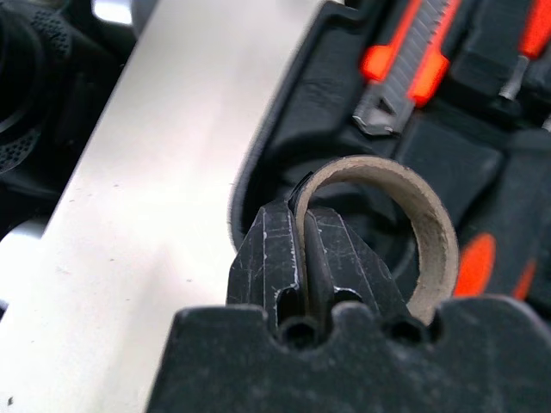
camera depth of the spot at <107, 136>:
149 mm
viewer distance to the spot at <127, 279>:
135 mm
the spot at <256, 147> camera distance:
111 mm
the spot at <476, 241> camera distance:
112 mm
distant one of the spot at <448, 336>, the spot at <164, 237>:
The spot at <164, 237>
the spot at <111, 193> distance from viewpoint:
143 mm
